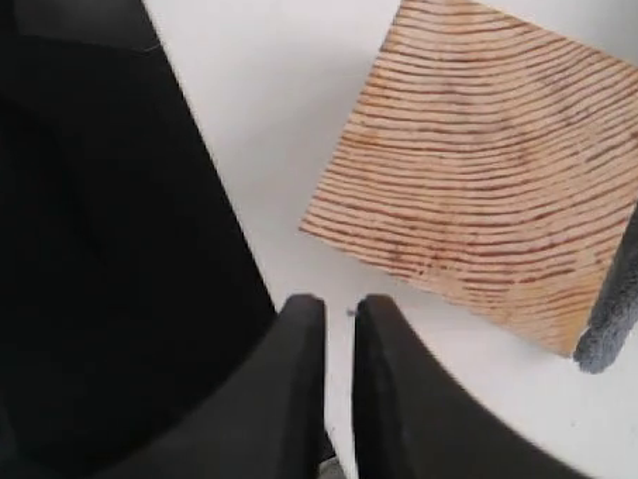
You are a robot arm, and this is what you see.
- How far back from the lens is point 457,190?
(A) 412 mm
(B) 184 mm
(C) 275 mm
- B
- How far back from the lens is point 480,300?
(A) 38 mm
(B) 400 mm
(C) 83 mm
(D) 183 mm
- D
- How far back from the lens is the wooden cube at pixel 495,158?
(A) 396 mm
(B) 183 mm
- B
